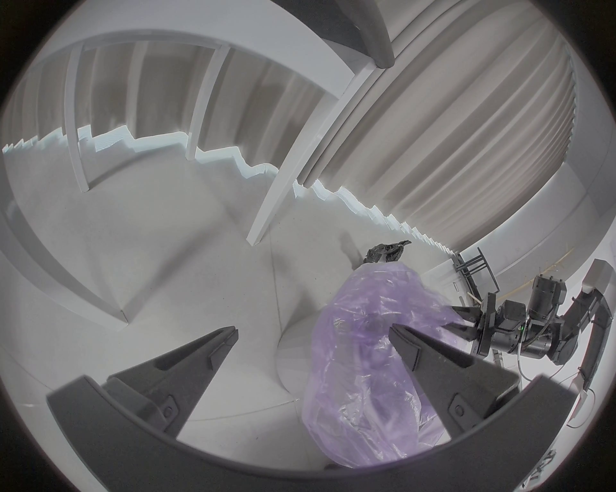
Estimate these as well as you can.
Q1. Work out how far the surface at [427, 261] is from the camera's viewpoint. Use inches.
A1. 44.1 in or so.

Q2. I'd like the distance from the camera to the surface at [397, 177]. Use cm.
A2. Roughly 71.3 cm from the viewpoint.

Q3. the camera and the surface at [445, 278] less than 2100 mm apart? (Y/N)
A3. Y

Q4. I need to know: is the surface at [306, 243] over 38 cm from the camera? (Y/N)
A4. Y

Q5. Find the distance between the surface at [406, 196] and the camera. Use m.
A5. Approximately 0.816 m.

